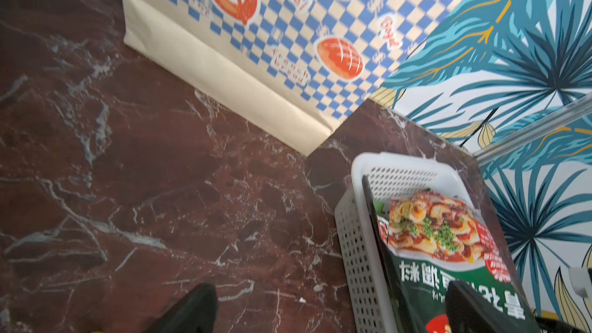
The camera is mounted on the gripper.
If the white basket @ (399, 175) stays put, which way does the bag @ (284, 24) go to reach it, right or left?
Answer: right
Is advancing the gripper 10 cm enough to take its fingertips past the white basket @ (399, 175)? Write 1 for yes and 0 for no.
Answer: 0
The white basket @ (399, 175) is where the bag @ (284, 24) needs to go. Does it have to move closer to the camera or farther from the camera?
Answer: farther
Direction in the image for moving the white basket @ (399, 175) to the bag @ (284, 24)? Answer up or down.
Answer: up
